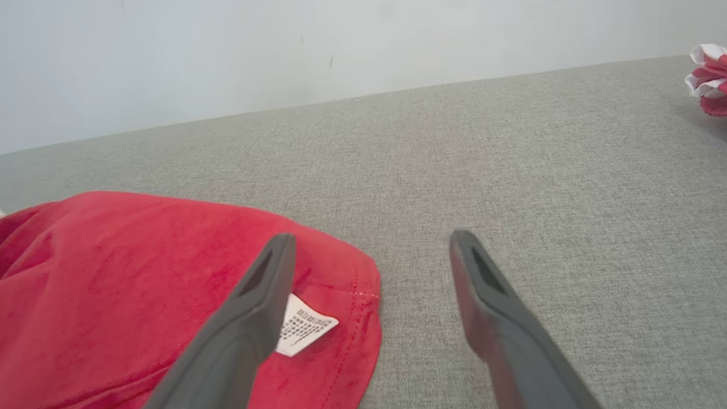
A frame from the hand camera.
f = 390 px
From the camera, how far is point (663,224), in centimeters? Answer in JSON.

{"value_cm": 18.6}

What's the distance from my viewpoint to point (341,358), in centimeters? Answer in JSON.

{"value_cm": 15.8}

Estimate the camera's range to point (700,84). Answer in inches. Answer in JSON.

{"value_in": 9.4}

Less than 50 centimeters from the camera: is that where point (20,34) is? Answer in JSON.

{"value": false}

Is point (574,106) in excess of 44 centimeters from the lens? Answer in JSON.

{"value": false}

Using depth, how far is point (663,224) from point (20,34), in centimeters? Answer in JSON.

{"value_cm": 82.8}

